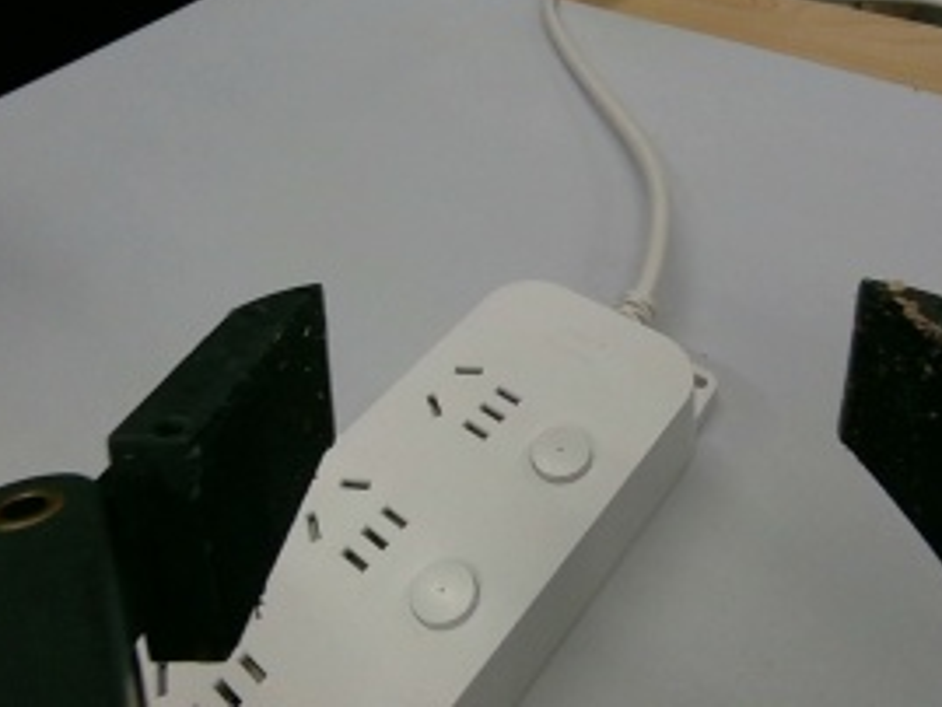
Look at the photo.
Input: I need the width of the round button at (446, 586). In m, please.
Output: 0.015 metres or so.
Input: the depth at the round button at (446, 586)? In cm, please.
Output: That's 16.9 centimetres.
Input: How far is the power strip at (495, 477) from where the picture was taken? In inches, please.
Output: 7.4 inches or so.
